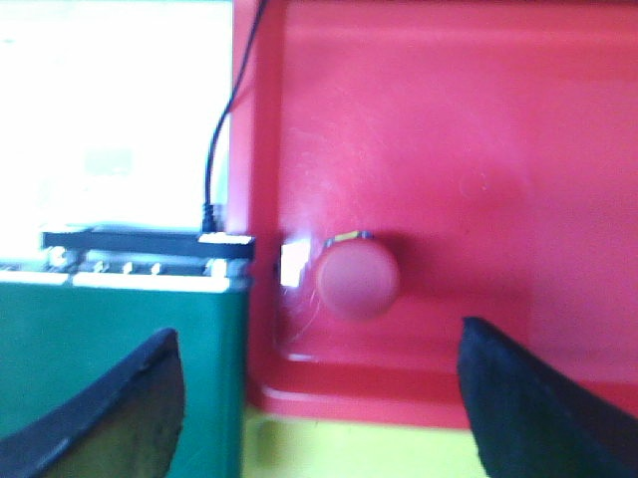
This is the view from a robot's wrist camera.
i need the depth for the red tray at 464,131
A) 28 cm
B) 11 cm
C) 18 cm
A
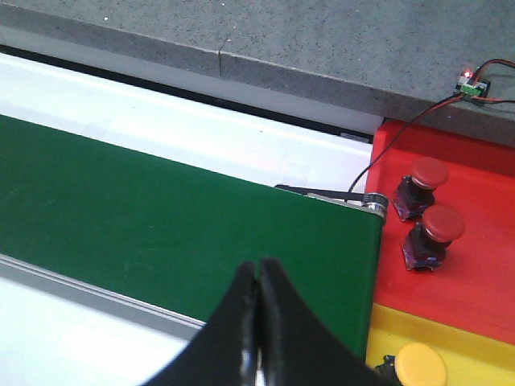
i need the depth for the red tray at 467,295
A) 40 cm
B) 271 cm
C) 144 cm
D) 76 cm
A
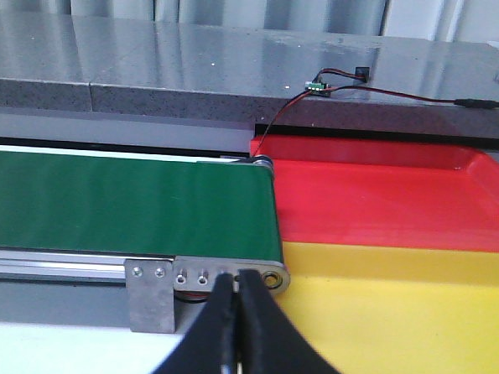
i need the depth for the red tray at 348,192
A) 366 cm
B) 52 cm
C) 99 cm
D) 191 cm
B
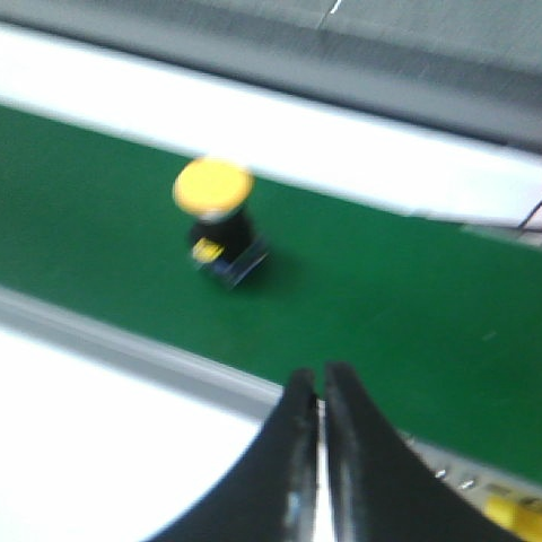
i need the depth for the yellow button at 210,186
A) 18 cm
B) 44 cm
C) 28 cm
C
